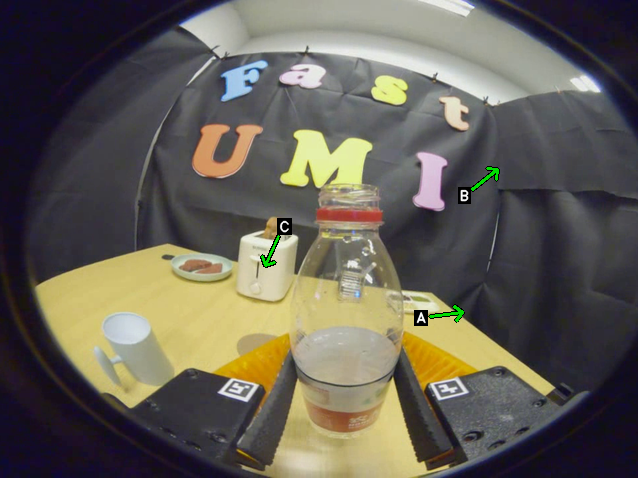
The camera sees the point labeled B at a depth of 82.4 centimetres.
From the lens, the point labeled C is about 47.4 centimetres away.
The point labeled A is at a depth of 86.5 centimetres.
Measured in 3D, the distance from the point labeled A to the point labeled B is 91.5 centimetres.
